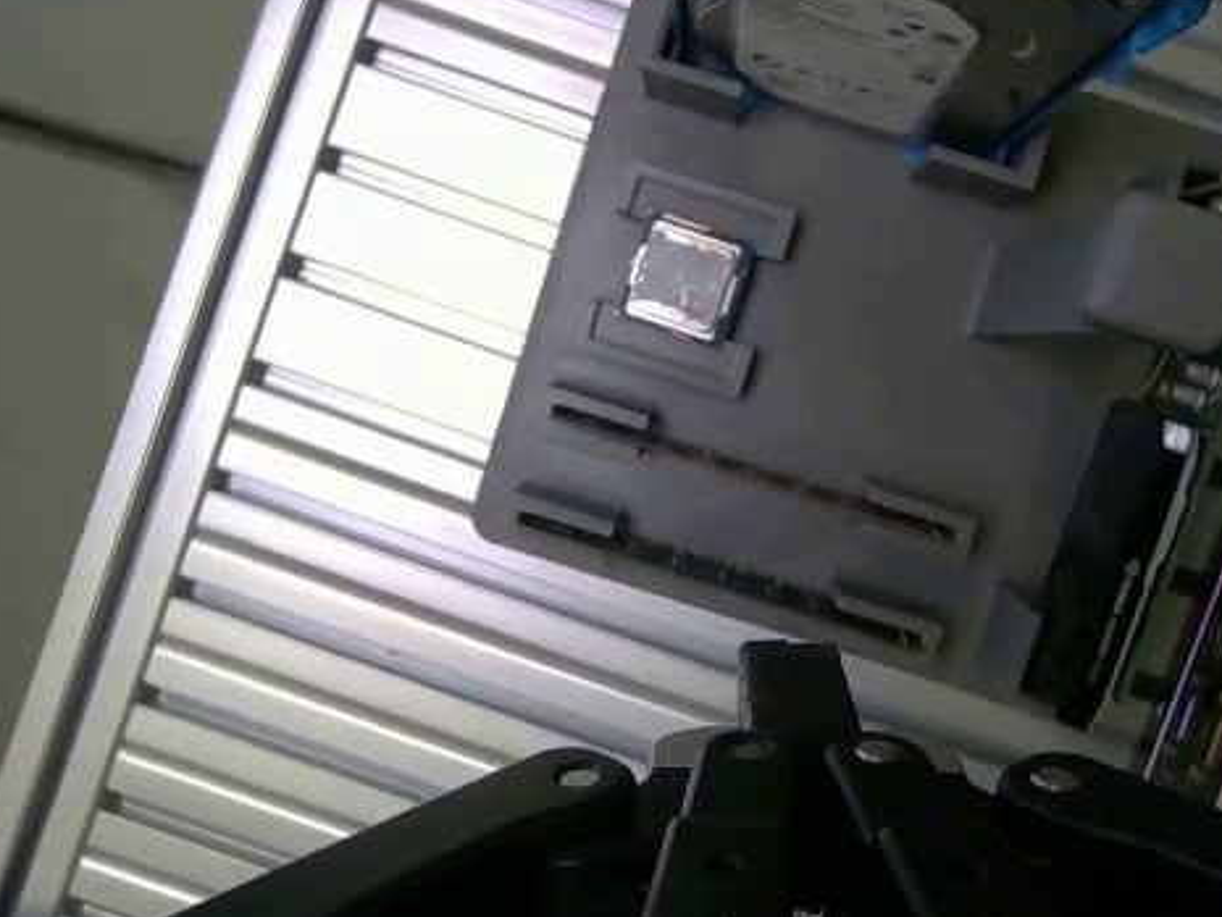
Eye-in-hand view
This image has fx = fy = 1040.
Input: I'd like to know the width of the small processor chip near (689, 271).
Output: Roughly 3.5 centimetres
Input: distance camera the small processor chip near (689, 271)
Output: Roughly 33.9 centimetres
